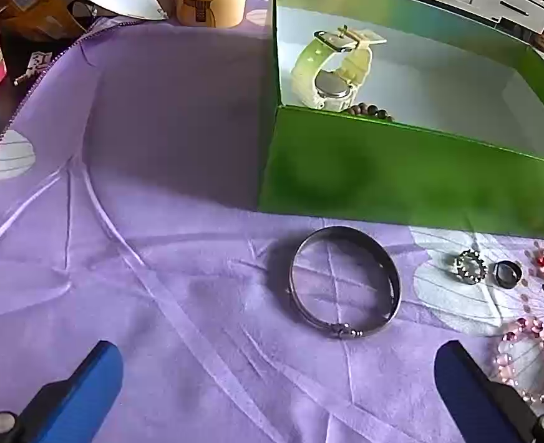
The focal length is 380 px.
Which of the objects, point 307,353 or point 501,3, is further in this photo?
point 501,3

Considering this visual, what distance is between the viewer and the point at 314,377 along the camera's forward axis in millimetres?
164

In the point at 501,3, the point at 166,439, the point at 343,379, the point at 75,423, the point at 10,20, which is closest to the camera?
the point at 75,423

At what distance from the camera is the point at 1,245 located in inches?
6.80

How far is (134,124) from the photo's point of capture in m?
0.239

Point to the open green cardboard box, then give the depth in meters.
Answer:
(433, 175), 0.187 meters

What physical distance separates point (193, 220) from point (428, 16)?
0.286m

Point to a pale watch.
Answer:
[335, 67]

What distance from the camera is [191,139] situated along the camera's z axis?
23.9 cm

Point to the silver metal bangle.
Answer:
(344, 283)

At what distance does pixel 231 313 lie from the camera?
0.176 meters

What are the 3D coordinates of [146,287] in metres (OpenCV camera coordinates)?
(-0.061, 0.031, 0.176)

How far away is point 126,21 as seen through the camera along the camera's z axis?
0.319m

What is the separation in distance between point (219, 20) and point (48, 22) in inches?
6.43

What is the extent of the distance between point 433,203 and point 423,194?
11 millimetres

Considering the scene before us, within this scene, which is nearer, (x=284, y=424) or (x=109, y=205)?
(x=284, y=424)

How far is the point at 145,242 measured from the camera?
19.0 centimetres

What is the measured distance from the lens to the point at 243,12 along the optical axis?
35.0 cm

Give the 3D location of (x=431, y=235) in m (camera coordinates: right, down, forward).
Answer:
(0.099, 0.008, 0.225)

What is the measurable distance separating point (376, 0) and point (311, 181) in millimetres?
217
